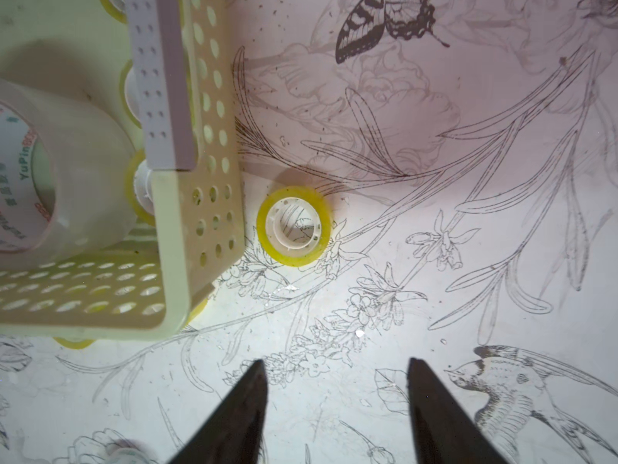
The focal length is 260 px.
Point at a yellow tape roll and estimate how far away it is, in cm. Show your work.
Location: (292, 200)
Edge pixels: (256, 226), (331, 226)
Size in the image = 331 - 256 = 75 px
Physical size ≈ 4.7 cm
Depth = focal length · physical size / size in the image = 260 · 4.7 / 75 = 16.3 cm
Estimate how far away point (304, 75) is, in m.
0.164
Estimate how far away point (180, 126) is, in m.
0.096
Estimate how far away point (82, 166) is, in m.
0.145
